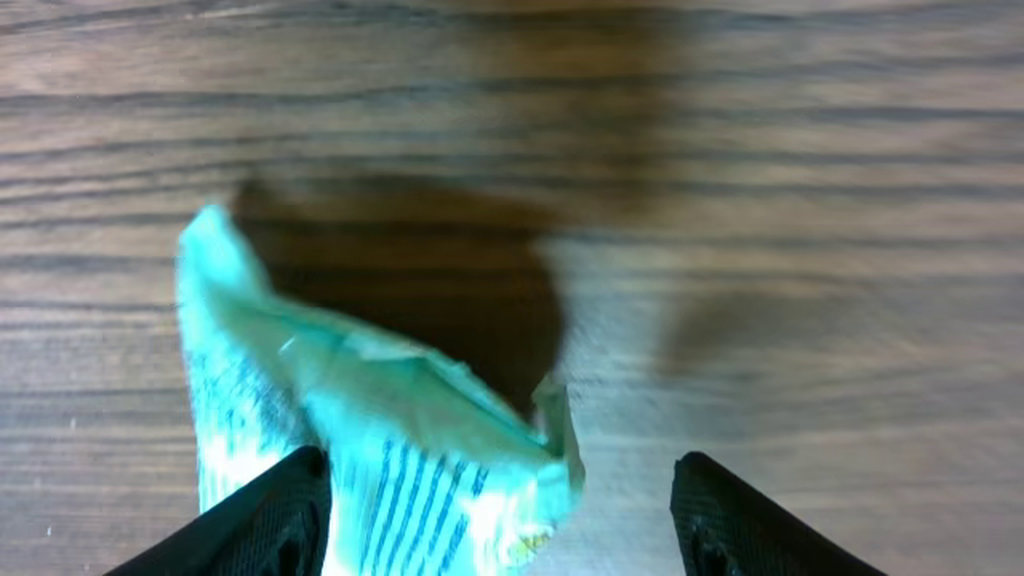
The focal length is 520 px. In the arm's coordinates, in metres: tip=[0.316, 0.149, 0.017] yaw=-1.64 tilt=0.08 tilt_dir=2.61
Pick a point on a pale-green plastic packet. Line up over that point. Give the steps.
Pale-green plastic packet: pixel (456, 482)
Where the gripper would land: (506, 465)
Gap right in the image ≈ -0.010 m
Gap up in the image ≈ -0.004 m
Image right, in the arm's axes = (cos(yaw), sin(yaw)) = (cos(-1.64), sin(-1.64)) = (-0.069, -0.998)
Image up, in the arm's axes = (-sin(yaw), cos(yaw)) = (0.998, -0.069)
Move = gap right × image right + gap up × image up = -0.010 × (-0.069, -0.998) + (-0.004) × (0.998, -0.069) = (-0.003, 0.010) m
Goal = tip + move = (0.316, 0.149) + (-0.003, 0.010) = (0.313, 0.159) m
Length of the move = √((-0.003)² + 0.010²) = 0.010 m
Lined up to begin with (within 0.02 m)? 0.010 < 0.02, so yes
